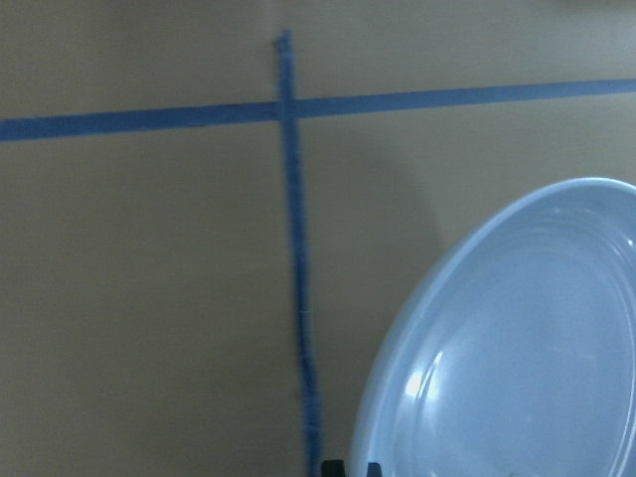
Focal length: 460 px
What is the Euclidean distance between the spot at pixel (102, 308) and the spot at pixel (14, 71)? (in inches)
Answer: Approximately 4.2 in.
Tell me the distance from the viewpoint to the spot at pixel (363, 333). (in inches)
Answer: Approximately 11.0 in.
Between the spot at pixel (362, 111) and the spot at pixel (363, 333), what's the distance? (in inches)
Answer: Approximately 5.1 in.
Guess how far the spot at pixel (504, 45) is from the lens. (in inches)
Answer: Approximately 12.0 in.
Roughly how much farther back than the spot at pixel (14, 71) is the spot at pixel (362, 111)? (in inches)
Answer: Approximately 2.9 in.
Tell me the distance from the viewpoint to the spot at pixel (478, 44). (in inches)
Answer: Approximately 11.6 in.
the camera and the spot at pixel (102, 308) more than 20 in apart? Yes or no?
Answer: No.
